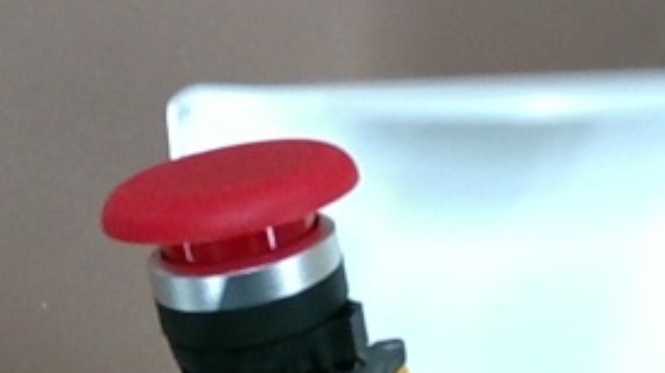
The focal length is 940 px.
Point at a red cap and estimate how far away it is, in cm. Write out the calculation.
Pixel: (239, 205)
Endpoints: (108, 234), (356, 181)
Apparent size = √((356 − 108)² + (234 − 181)²) = 254 px
Real size ≈ 3.8 cm
Depth = focal length × real size ÷ apparent size = 940 × 3.8 ÷ 254 = 14.1 cm
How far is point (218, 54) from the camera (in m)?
0.386
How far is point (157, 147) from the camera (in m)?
0.394
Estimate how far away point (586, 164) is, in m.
0.236
